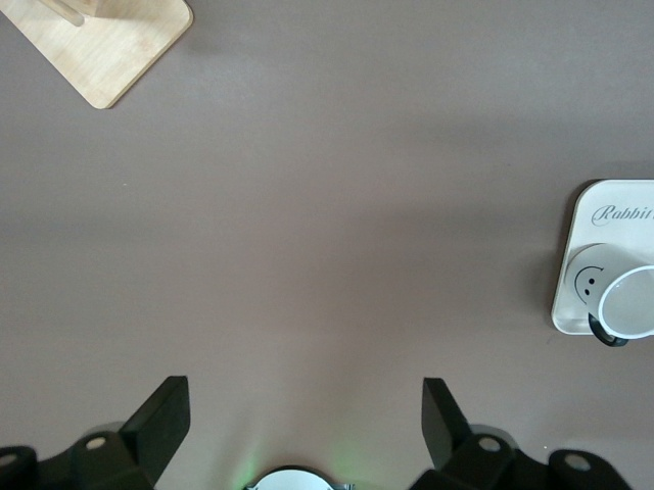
lateral correction for the cup (inches) = right: 13.0
